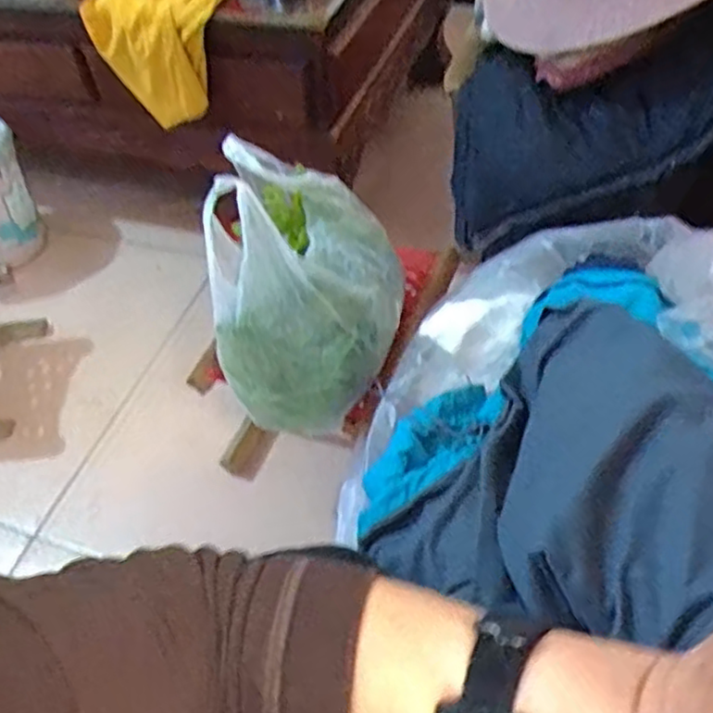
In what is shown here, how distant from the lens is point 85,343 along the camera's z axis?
118.6cm

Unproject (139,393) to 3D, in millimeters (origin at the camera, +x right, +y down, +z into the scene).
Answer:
(-334, 56, 1078)

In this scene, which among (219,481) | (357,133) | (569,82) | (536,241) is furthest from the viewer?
(357,133)

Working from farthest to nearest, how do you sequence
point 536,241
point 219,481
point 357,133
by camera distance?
point 357,133
point 219,481
point 536,241

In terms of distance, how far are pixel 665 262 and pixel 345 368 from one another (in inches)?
13.09

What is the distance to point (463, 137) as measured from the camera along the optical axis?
1086 millimetres

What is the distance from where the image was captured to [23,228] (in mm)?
1343

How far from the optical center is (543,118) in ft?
3.14

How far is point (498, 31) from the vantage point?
0.98m

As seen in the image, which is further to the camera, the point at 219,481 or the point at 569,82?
the point at 219,481

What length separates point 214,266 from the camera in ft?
2.37

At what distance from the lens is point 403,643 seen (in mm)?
272

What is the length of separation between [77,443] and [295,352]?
51.4cm

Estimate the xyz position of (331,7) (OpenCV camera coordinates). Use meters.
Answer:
(-0.034, -0.483, 0.973)

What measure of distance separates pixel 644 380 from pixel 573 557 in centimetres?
15.2

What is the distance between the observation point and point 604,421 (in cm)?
55.3

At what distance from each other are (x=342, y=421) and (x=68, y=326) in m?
0.78

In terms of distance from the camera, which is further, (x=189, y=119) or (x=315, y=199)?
(x=189, y=119)

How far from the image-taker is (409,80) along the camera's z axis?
1.59 m

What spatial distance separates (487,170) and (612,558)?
2.278 feet

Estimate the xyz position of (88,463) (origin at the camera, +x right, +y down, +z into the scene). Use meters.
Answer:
(-0.401, 0.160, 1.049)

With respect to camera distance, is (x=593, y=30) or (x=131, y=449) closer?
(x=593, y=30)

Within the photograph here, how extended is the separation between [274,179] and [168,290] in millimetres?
576
